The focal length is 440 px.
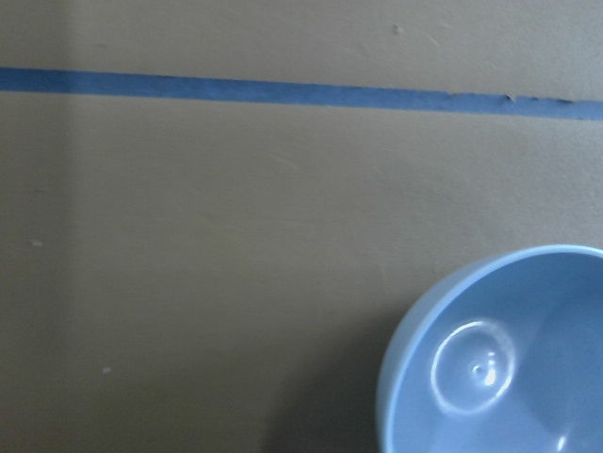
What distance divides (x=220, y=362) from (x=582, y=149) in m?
0.191

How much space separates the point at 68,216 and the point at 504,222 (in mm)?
185

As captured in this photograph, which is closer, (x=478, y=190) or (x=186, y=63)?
(x=186, y=63)

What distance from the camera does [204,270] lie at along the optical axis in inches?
7.05

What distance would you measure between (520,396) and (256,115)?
0.167 m

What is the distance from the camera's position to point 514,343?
7.42 inches

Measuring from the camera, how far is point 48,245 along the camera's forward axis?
0.554ft

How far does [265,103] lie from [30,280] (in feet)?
0.377

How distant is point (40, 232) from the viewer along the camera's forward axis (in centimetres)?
16.8

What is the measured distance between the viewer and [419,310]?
0.551 feet

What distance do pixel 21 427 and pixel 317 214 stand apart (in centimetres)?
14.5

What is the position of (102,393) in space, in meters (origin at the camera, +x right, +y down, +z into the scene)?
(-0.080, 0.066, 0.175)

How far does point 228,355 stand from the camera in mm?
183

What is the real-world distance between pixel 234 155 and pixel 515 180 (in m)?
0.127

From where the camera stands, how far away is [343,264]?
0.189 m

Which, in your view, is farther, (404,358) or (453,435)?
(453,435)

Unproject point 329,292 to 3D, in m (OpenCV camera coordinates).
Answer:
(0.012, 0.027, 0.188)

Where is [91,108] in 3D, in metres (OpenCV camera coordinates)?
(-0.081, -0.047, 0.168)

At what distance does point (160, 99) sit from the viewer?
0.565 ft

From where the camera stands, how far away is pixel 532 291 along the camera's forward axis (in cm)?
17.8
